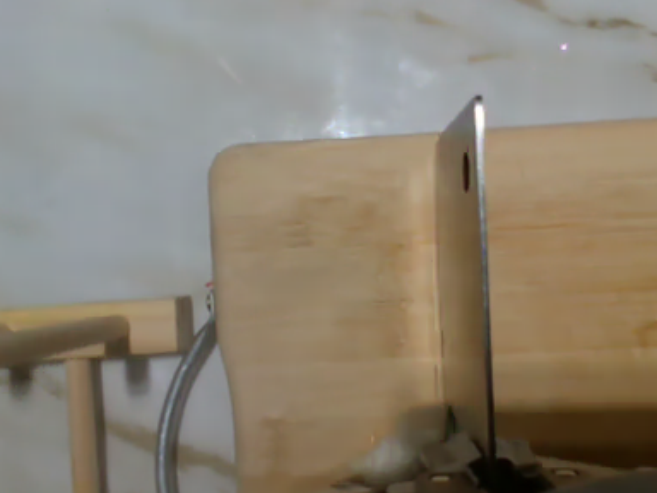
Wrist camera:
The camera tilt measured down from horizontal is 84 deg.
